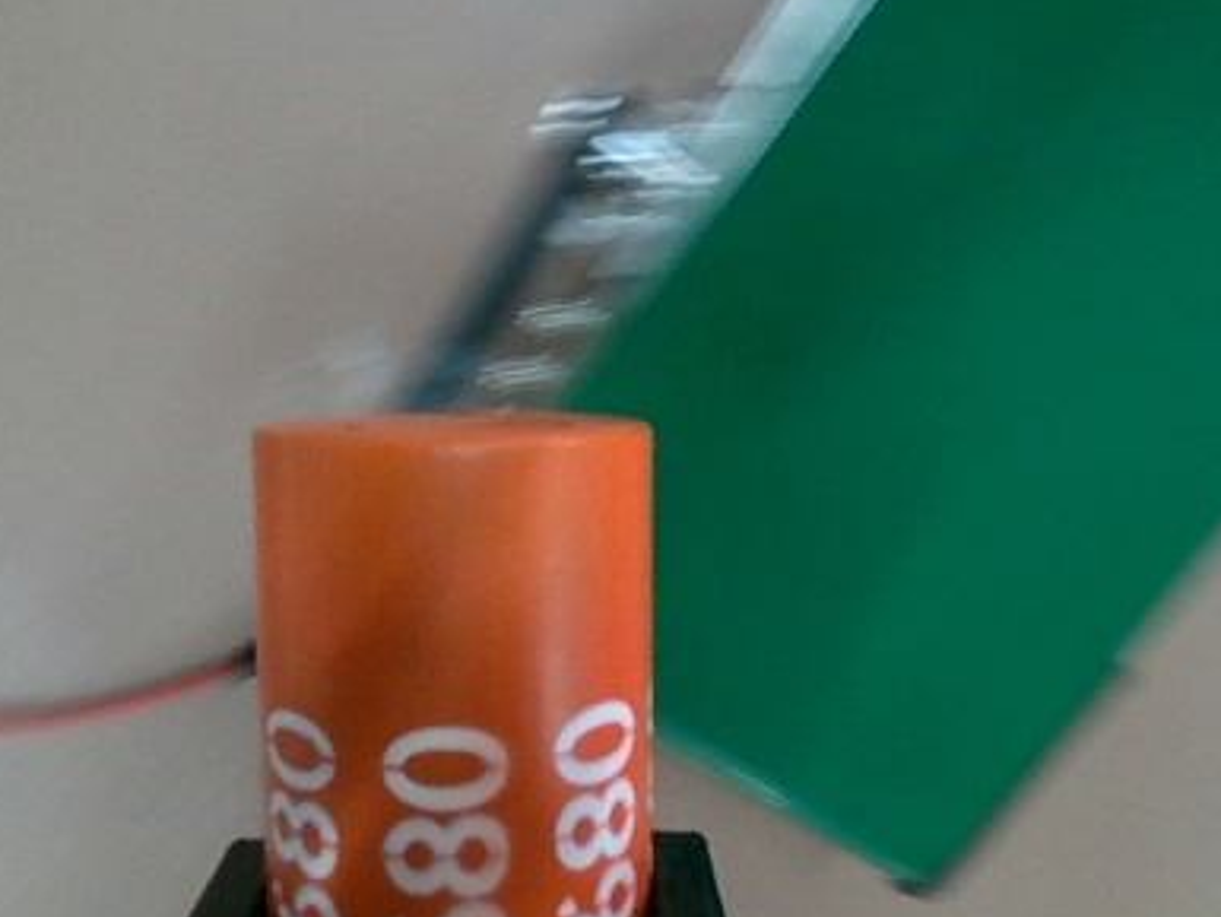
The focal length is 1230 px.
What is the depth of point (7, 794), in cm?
35.2
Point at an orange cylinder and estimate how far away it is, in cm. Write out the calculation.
Pixel: (455, 563)
Endpoints: (267, 794), (648, 794)
Size in the image = 648 - 267 = 381 px
Physical size: about 4.1 cm
Depth = focal length * physical size / size in the image = 1230 * 4.1 / 381 = 13.2 cm
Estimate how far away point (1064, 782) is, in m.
0.382
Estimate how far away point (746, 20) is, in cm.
30.7
